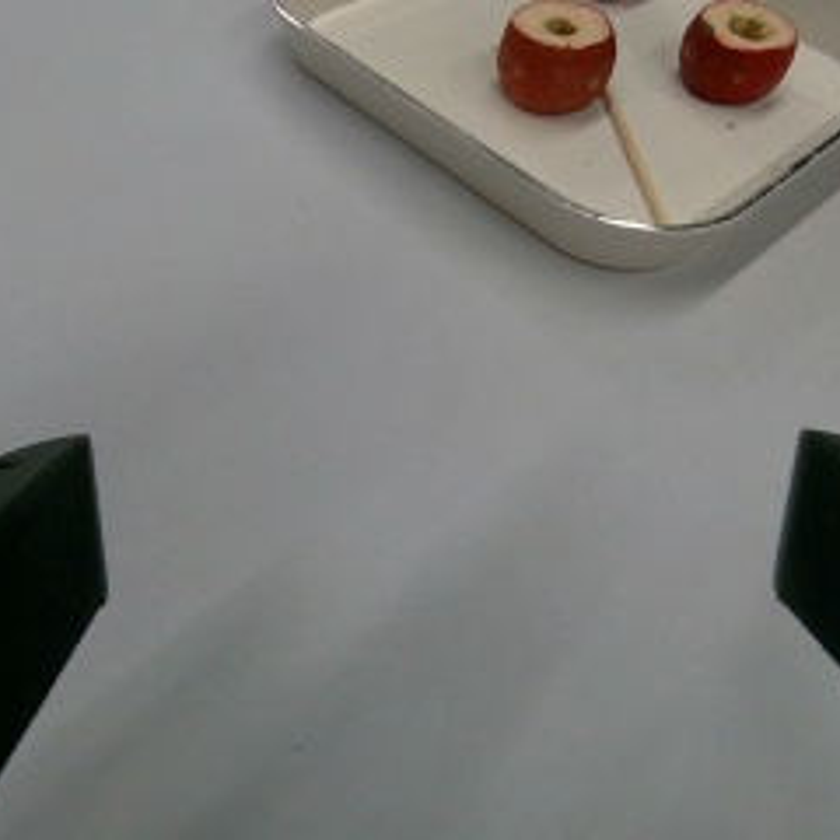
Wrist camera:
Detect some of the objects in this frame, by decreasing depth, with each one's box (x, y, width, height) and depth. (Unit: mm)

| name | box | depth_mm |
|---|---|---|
| wooden stick | [602, 91, 66, 133] | 209 |
| red cored apple | [679, 0, 119, 105] | 203 |
| red cored apple | [497, 0, 119, 116] | 193 |

